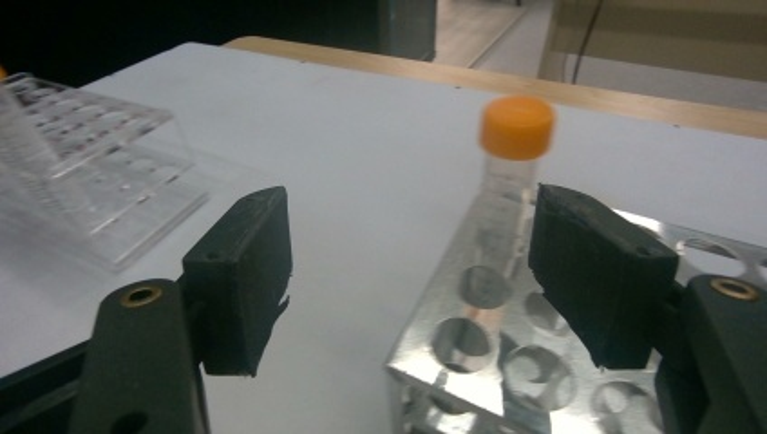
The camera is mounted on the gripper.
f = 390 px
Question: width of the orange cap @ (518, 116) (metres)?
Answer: 0.019 metres

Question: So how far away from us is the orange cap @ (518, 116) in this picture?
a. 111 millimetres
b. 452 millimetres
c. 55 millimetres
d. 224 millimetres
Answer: a

